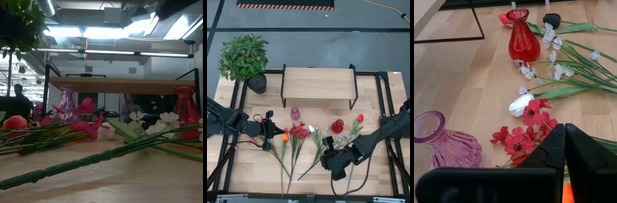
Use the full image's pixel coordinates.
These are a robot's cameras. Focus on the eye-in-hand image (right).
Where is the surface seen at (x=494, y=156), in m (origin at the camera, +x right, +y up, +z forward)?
(-0.031, -0.084, 0.287)

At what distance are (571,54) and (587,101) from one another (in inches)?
5.06

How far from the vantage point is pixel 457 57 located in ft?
1.55

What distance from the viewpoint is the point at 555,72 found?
372 millimetres

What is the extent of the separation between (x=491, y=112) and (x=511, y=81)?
8.3 centimetres

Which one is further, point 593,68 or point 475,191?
point 593,68

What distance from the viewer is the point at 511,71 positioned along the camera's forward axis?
40.1 cm

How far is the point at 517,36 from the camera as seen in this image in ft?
1.20

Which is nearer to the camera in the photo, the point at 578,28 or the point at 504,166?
the point at 504,166

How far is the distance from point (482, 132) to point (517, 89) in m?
0.11

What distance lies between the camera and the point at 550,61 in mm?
399

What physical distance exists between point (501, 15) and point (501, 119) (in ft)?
1.03

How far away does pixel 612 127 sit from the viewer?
27.2 centimetres

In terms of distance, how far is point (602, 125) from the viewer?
279 mm

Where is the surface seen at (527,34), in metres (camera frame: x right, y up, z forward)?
(0.024, 0.133, 0.363)

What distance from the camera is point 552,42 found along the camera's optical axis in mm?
394

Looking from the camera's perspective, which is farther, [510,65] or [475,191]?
[510,65]
